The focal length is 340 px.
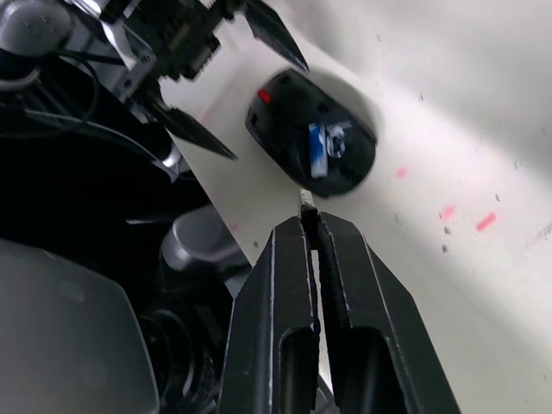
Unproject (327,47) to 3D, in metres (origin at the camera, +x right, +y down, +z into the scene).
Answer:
(0.039, -0.116, 0.250)

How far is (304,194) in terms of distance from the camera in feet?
0.43

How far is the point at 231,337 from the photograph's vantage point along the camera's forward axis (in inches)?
2.42

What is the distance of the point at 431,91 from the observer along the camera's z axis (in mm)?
205

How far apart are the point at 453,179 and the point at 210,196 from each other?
0.19m

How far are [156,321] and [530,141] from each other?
0.34 metres

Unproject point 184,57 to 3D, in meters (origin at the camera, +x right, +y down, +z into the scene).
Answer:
(-0.061, -0.097, 0.224)

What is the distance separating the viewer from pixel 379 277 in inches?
2.70

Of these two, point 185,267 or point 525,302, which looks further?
point 185,267

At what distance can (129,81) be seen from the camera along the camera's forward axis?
0.692ft

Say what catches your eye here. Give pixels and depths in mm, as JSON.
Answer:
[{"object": "battery", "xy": [320, 147], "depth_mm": 217}]

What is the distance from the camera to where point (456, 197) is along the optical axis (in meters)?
0.19

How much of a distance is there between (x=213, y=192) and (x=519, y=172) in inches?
8.50

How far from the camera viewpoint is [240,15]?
0.30 meters

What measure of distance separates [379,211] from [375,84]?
8.5cm

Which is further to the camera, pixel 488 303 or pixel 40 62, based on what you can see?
pixel 40 62

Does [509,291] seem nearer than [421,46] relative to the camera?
Yes

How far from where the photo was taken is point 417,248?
0.20 m
